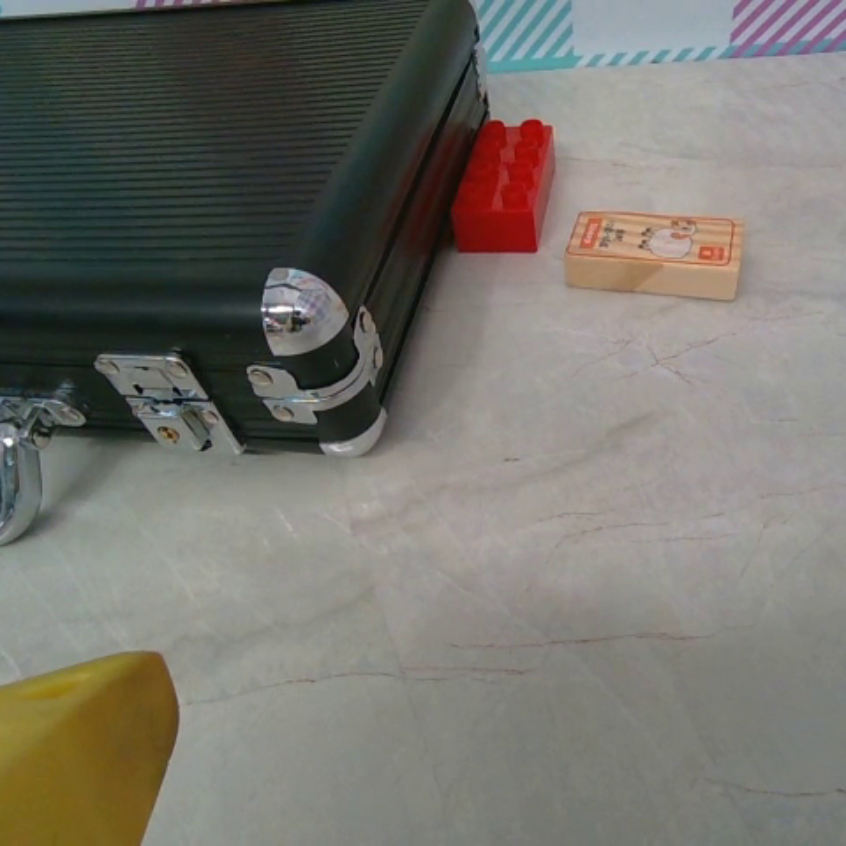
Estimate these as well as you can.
With x increasing rightward, is the step dx from the black case at 203,194 to the image centre positive? -> yes
To put the black case at 203,194 at the image centre by sliding the object itself, should it move right or left? -> right
If the camera rolled a full turn around its lens axis, which side of the image would the metal handle at 14,427 be on, left or right? -> left
Compared with the left side of the image, does the right side show less or more of the metal handle at 14,427? -> less
